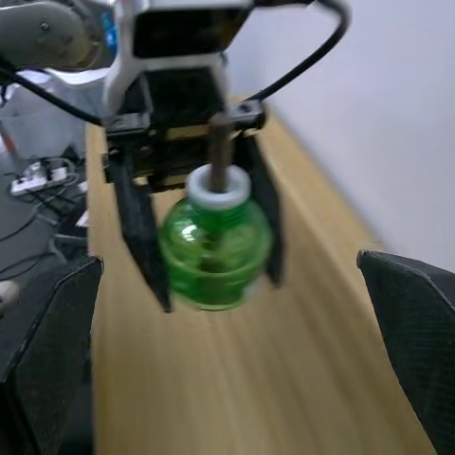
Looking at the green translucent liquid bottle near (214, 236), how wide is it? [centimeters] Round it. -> About 4 centimeters across.
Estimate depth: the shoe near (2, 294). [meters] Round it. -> It's 1.06 meters away.
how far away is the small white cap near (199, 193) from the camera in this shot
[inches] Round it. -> Around 5 inches.
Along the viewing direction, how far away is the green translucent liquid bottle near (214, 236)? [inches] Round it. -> The depth is 5 inches.
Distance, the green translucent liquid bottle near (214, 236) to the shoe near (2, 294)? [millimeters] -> They're about 1110 millimeters apart.
